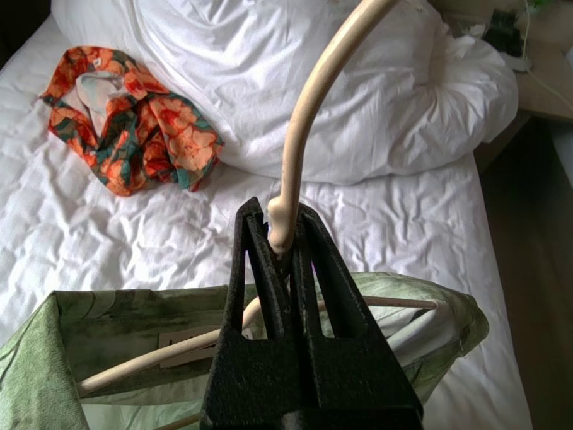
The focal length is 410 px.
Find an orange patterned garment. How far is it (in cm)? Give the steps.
Pixel: (136, 130)
Endpoints: (93, 172), (159, 82)
Size in the image = √((159 - 93)² + (172 - 82)²) = 112 px
Actual size ≈ 22.9 cm
Distance from the camera = focal length × actual size / size in the image = 410 × 22.9 / 112 = 83.8 cm
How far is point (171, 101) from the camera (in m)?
0.82
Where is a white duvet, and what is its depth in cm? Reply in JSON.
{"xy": [2, 229], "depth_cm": 72.8}
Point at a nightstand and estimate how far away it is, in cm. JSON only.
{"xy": [542, 104], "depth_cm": 128.2}
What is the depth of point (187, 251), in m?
0.75
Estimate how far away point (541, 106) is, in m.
1.28
